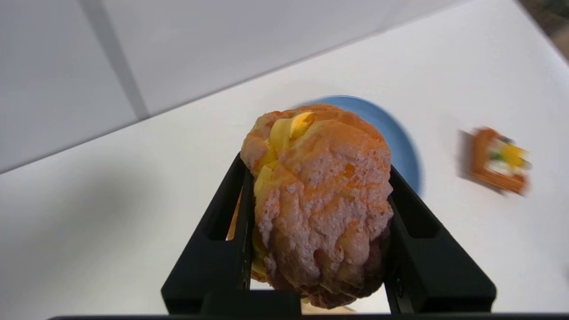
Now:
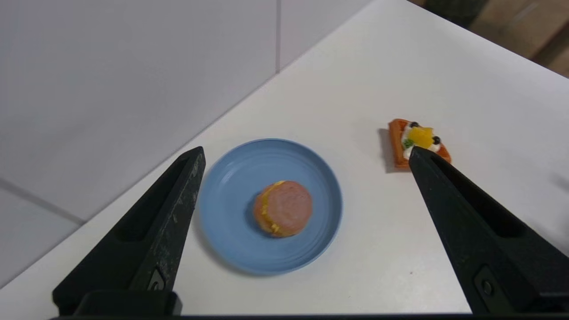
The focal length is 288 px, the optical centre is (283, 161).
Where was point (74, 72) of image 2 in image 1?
out of view
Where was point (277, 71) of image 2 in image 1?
[379, 29]
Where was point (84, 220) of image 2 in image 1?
[149, 114]
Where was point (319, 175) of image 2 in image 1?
[401, 156]
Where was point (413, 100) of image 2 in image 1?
[498, 115]
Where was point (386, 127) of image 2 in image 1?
[470, 132]
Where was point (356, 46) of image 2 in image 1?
[460, 37]
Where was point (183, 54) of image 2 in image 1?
out of view
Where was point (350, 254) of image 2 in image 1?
hidden
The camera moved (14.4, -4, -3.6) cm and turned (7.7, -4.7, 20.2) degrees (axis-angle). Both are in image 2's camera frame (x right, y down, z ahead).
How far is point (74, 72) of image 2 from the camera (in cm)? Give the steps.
Match in image 1: out of view, so can't triangulate
Depth ≈ 27.6 cm
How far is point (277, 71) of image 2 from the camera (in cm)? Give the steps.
Match in image 1: (379, 29)
Lens distortion: small
Without the rotation = (379, 29) rotated by (-7.7, 4.7, -20.2) degrees = (355, 43)
Shift in x = 355 − 277 = 78 px
Pixels from centre = 355 − 283 = 72 px
Depth = (focal length × move right − pixels from centre × move ahead) ÷ shift = (288 × 14.4 − 72 × (-3.6)) ÷ 78 = (4147.2 − (-259.2)) ÷ 78 = 4406.4 ÷ 78 = 56.5 cm
